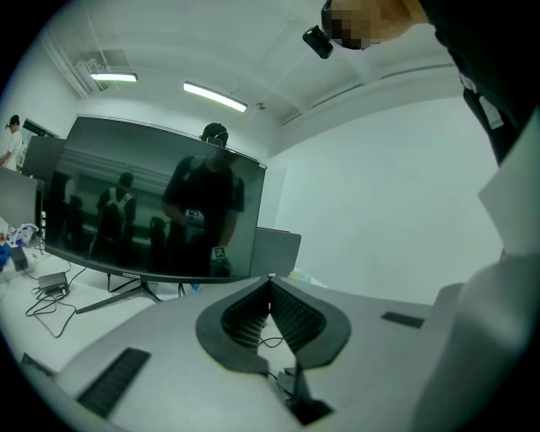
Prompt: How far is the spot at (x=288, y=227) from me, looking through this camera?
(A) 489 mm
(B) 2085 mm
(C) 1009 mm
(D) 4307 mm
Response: B

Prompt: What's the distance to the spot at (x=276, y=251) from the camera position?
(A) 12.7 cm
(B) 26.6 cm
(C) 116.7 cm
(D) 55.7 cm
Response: D

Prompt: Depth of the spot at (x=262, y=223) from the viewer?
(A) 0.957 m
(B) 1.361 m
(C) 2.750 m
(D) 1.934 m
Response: C

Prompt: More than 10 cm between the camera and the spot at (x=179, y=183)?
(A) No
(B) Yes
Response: B

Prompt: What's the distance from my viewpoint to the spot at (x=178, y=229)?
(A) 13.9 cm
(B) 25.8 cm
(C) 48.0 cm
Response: B

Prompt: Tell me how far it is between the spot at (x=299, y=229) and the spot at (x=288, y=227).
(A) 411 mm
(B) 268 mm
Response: B

